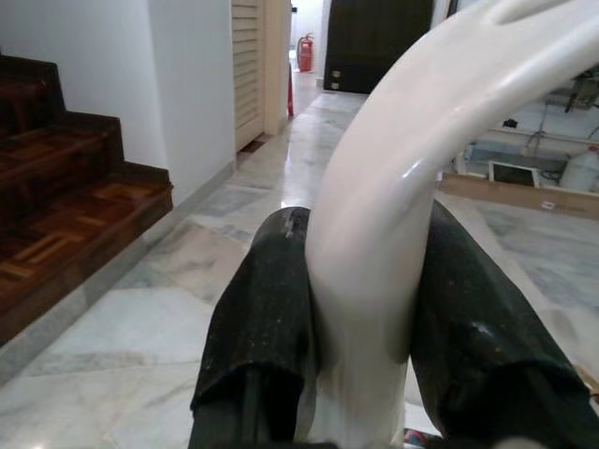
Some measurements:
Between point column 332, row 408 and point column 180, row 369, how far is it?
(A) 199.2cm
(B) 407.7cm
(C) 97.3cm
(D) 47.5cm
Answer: (C)
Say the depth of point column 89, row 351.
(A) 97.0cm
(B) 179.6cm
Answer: (A)
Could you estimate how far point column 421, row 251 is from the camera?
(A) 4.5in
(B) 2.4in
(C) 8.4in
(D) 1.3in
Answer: (B)
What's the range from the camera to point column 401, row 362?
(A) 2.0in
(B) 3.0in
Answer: (B)
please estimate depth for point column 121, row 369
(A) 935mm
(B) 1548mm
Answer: (A)
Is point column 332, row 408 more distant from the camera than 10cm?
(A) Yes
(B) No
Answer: (B)
